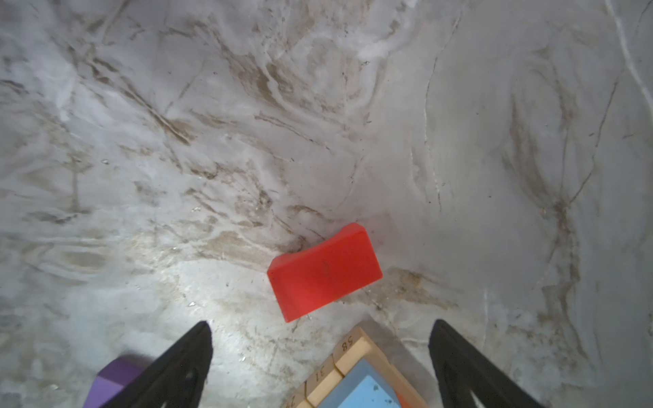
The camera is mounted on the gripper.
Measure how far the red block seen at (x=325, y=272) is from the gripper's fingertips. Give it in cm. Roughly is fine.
4
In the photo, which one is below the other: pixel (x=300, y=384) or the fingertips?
pixel (x=300, y=384)
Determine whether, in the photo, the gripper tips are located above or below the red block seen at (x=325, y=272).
below
